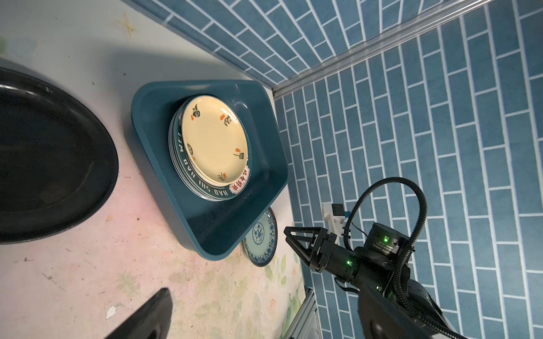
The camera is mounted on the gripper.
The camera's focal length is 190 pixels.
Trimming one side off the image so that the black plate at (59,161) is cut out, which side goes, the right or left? left
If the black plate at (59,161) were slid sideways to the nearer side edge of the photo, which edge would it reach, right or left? left
